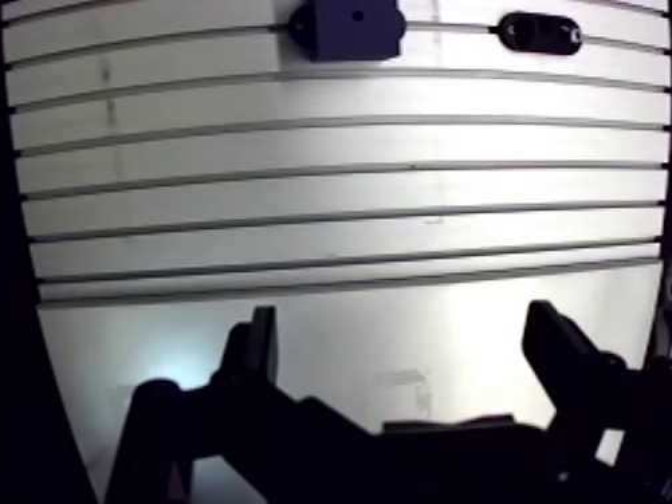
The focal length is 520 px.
Prompt: Not the pixel distance, the real one: how far is point <358, 140> from the block at <345, 27>? Report lengths in centimetres. Roughly is fine. Just the number.
Response: 13

Prompt: Depth-wise, how much farther is point <627, 107> than point <171, 468>? Report lengths in centimetres. Roughly is fine. Just the number.
Response: 45

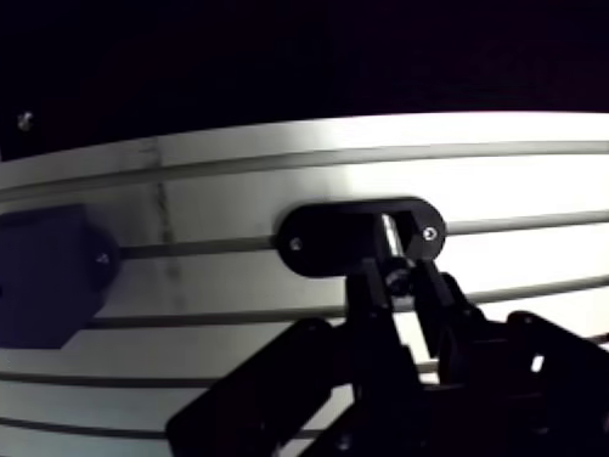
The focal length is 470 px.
Prompt: Not the pixel distance, the real one: how far is point <127, 305> from the bolt at <390, 233>? Report lengths in centimetres. Roughly is fine. Just the number.
Response: 20

Prompt: Depth-wise, how much farther is point <334, 181> than the dark block at <21, 274>? Report lengths in centimetres. Roughly is fine. Just the number.
Response: 6

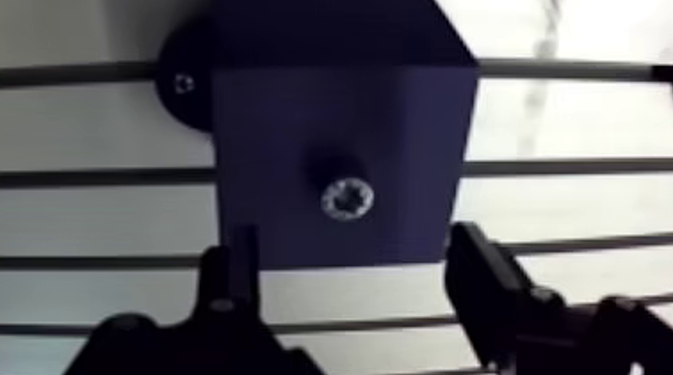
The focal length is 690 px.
Prompt: Not the pixel distance, the real one: how far is the dark block at <339, 52> from point <316, 247>? Report lengths in centimetres. Roughly is fine. Just the number.
Response: 6

Prompt: Depth-wise, how much farther is point <405, 327> than the dark block at <339, 52>? Report lengths in centimetres. Roughly is fine. Just the number.
Response: 17

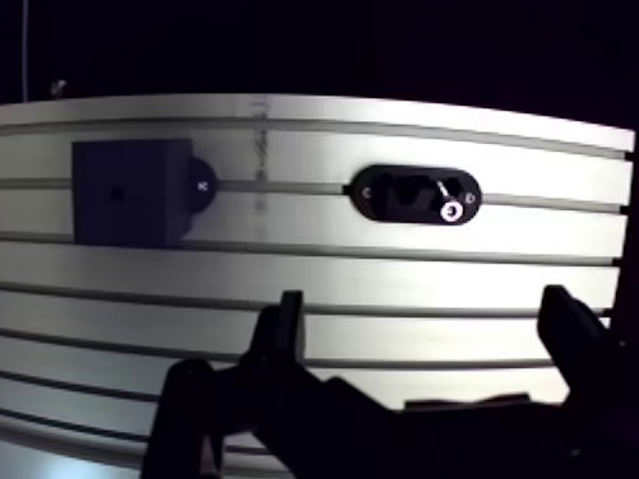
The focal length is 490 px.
Prompt: Not the pixel distance, the real one: how far is the bolt at <449, 205> from the dark blue block at <125, 193>? Report lengths in centimetres. Roughly is fine. Just the number.
Response: 23

Prompt: Depth-wise, how much farther is point <220, 240> than the dark blue block at <125, 193>? Report lengths in centimetres. Roughly is fine. Just the number.
Response: 8

